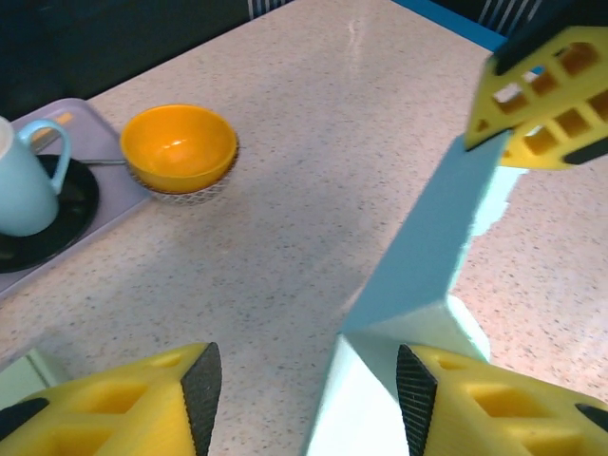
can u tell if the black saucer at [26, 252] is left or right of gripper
left

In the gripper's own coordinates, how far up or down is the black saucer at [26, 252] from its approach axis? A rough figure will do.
down 12 centimetres

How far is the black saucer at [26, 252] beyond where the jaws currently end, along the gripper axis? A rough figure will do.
24 centimetres

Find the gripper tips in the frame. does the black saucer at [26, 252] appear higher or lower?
higher

